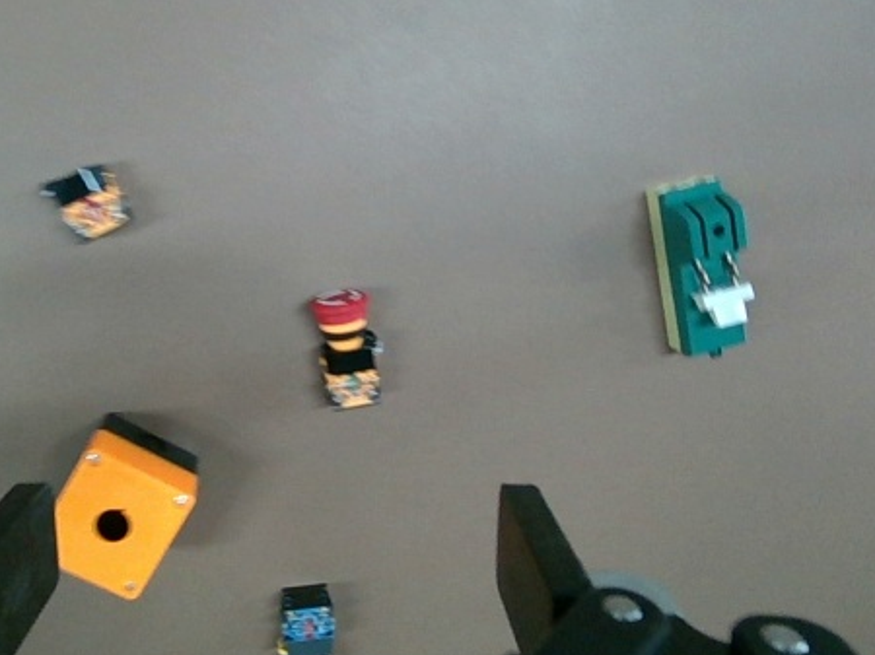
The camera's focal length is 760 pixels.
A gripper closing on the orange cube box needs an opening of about 0.07 m.
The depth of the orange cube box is 0.46 m.
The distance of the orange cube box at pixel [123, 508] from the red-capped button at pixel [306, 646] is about 0.17 m.
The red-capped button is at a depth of 0.52 m.
